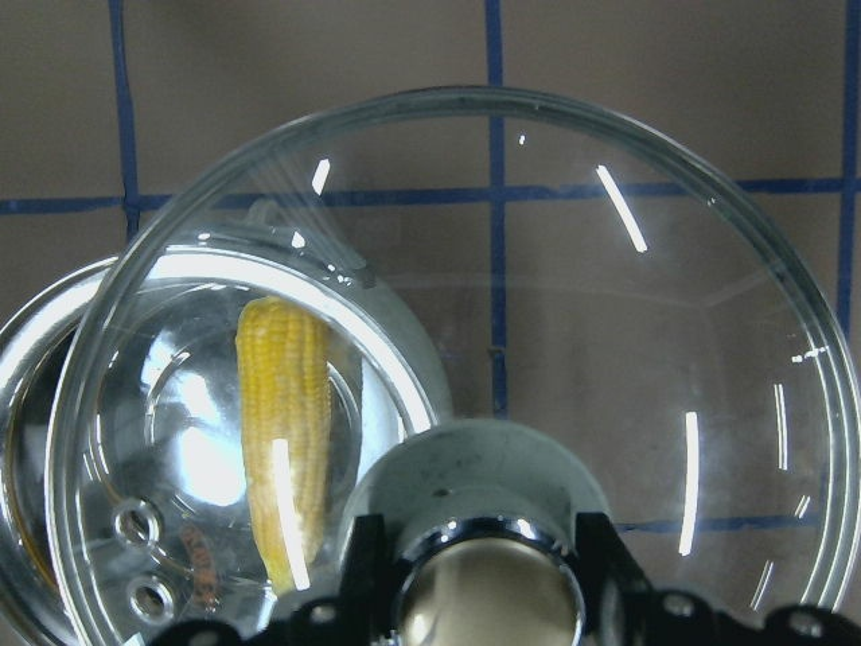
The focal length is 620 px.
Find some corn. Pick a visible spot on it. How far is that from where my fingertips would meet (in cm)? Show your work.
Where the fingertips would meet: at (479, 550), depth ≈ 16.0 cm
Corn: at (283, 343), depth ≈ 30.3 cm
Ahead = object depth - fingertip depth = 30.3 - 16.0 = 14.3 cm
Right of the fingertips ≈ -8.5 cm
Down from the fingertips ≈ -4.9 cm
Straight-line distance = √(ahead² + right² + down²) = √(14.3² + (-8.5)² + (-4.9)²) = 17.3 cm
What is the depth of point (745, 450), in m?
0.435
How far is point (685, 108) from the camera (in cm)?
40.1
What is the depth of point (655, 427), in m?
0.432
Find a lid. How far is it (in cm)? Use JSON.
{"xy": [572, 276], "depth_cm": 41.6}
